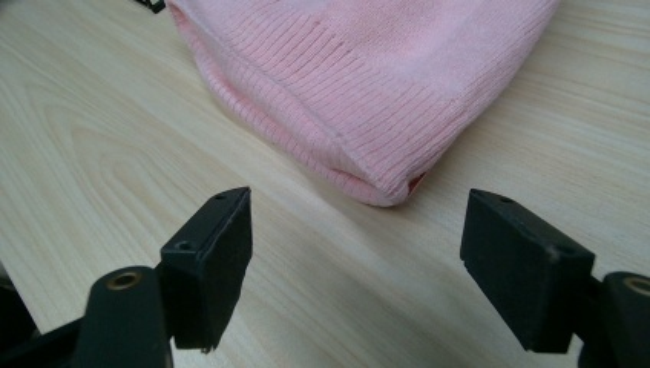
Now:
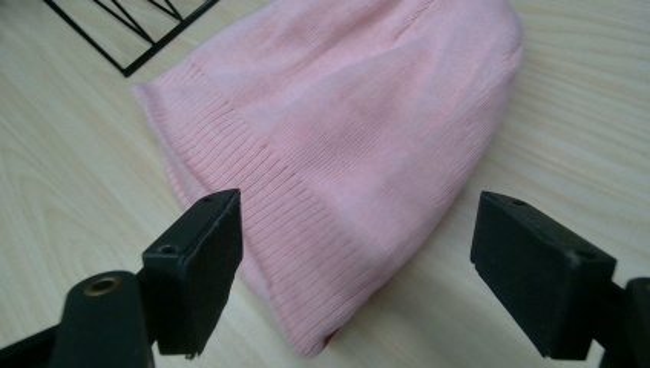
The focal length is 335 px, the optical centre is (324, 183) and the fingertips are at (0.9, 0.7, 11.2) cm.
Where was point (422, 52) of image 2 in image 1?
out of view
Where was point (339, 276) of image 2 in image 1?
[419, 118]
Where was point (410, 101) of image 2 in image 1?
out of view
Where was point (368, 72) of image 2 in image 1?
out of view
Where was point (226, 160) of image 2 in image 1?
[275, 42]
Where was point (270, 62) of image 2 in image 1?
out of view
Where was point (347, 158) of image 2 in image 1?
[406, 33]
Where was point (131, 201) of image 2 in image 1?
[165, 112]
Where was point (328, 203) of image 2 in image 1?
[389, 72]
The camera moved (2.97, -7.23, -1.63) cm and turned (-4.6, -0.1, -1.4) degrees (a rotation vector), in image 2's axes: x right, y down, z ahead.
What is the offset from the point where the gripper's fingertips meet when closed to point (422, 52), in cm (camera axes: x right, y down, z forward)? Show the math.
Same point in image 1: out of view, so can't triangulate
Depth by eye ~ 18.1 cm
Right of the camera = (x - centre x) * depth / focal length = (422 - 324) * 18.1 / 335 = 5.3 cm
Down from the camera = (y - centre y) * depth / focal length = (52 - 183) * 18.1 / 335 = -7.1 cm
From the fingertips = (right, down, depth) - fingertips = (5.3, -7.1, 18.1) - (0.9, 0.7, 11.2) = (4.4, -7.8, 6.9) cm
Is that point where the fingertips would close? no
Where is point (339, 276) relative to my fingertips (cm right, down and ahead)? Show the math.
Same point in image 1: (419, 118)
Lens distortion: small
Corrected for the turn = (419, 118) rotated by (4.6, 0.1, 1.4) degrees = (423, 92)
Shift in y = 92 - 276 = -184 px
Pixels from centre = 92 - 183 = -91 px
Depth = (focal length * move down - pixels from centre * move ahead) / shift = (335 * (-7.23) - (-91) * (-1.63)) / (-184) = (-2422.05 - 148.33) / (-184) = -2570.38 / (-184) = 14.0 cm
Right of the camera = (x - centre x) * depth / focal length = (339 - 324) * 14.0 / 335 = 0.6 cm
Down from the camera = (y - centre y) * depth / focal length = (276 - 183) * 14.0 / 335 = 3.9 cm
From the fingertips = (right, down, depth) - fingertips = (0.6, 3.9, 14.0) - (0.9, 0.7, 11.2) = (-0.3, 3.2, 2.8) cm
Is that point where the fingertips would close? no
